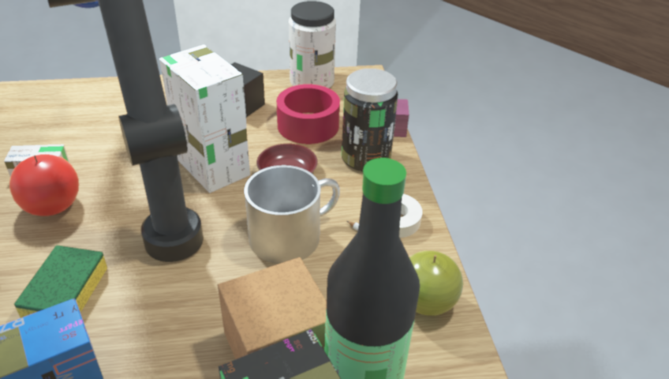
**Question:** I'd like the distance from the camera to the box at (209, 115). Report lengths in centimetres. Just the number.
**Answer:** 79

**Question:** I'd like the distance from the camera to the bowl at (287, 157). Report lengths in centimetres. Just the number.
**Answer:** 92

**Question:** I'd like the distance from the camera to the point at (332, 315). Report lengths in centimetres. Just the number.
**Answer:** 50

**Question:** I'd like the distance from the camera to the point at (558, 264). Report lengths in centimetres. Just the number.
**Answer:** 192

**Question:** I'd like the distance from the camera to the bottle at (373, 285). Report lengths in centimetres. Just the number.
**Answer:** 47

**Question:** I'd like the distance from the camera to the point at (349, 377). Report lengths in centimetres. Just the number.
**Answer:** 53

**Question:** The bowl at (287, 157) from the box at (209, 115), distance in centimetres? Just the number.
**Answer:** 17

**Question:** Distance from the point at (371, 80) to the bottle at (373, 285) in centimetres? Just the number.
**Answer:** 44

